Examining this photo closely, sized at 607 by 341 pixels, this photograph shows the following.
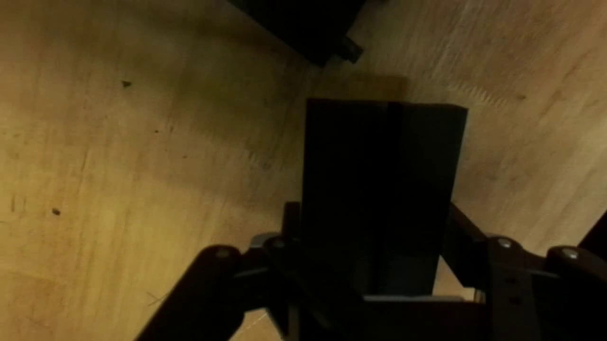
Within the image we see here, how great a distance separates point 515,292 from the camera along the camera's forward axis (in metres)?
0.090

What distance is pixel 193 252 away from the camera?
22.0cm

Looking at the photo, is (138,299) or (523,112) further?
(138,299)

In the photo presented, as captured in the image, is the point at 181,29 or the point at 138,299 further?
the point at 138,299

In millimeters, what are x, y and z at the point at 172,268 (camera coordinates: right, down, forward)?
(-85, 62, 224)

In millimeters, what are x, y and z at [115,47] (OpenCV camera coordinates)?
(-95, -63, 174)

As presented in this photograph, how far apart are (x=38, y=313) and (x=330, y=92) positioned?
243 millimetres

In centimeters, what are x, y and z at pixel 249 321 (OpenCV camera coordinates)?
(-3.9, 10.4, 24.2)

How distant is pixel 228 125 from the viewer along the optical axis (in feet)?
0.625

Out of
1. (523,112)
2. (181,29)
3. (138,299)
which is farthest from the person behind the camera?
(138,299)

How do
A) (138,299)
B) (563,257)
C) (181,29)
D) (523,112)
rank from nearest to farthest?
(563,257) → (181,29) → (523,112) → (138,299)

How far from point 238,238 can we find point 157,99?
0.309 ft

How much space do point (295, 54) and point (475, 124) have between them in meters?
0.107

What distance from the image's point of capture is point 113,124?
18.9 centimetres

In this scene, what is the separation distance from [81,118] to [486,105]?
219mm

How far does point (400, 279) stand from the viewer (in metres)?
0.155

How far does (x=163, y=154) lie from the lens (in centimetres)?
19.6

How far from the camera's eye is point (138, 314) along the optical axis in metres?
0.237

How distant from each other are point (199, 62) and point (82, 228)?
0.126 metres

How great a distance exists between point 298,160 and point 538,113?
13.6 cm

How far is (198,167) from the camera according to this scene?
0.199 metres

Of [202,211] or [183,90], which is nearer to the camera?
[183,90]

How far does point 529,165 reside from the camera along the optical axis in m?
0.205
